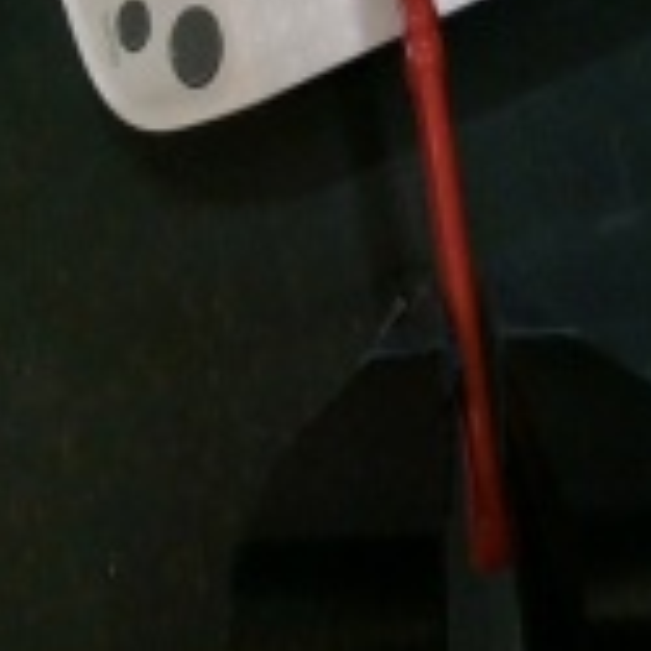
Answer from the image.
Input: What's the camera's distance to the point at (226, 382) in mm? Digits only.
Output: 216
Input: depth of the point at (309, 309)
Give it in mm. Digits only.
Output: 213
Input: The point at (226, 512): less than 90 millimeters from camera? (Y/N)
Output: N
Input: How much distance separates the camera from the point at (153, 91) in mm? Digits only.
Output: 193
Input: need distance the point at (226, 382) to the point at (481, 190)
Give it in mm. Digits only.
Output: 75
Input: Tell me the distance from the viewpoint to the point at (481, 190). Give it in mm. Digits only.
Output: 205
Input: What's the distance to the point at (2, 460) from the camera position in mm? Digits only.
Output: 225
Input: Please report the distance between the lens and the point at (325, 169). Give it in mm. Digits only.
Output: 212
